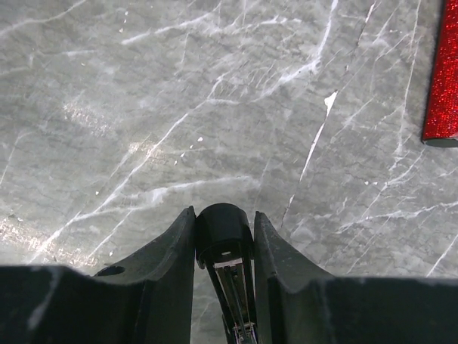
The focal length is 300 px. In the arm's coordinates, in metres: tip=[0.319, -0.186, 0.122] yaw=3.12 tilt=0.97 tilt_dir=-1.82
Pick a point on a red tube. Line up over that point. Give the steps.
Red tube: pixel (457, 60)
Where the gripper would land: (229, 218)
Gap right in the image ~ 0.258 m
Gap up in the image ~ 0.154 m
Image right, in the arm's axes = (cos(yaw), sin(yaw)) = (cos(3.12), sin(3.12)) = (-1.000, 0.022)
Image up, in the arm's axes = (-sin(yaw), cos(yaw)) = (-0.022, -1.000)
Move = gap right * image right + gap up * image up = 0.258 * (-1.000, 0.022) + 0.154 * (-0.022, -1.000) = (-0.261, -0.148) m
Goal = tip + move = (0.319, -0.186) + (-0.261, -0.148) = (0.058, -0.334) m
Length of the move = sqrt((-0.261)**2 + (-0.148)**2) = 0.300 m
Lined up to begin with (within 0.02 m)? 0.300 >= 0.02, so no
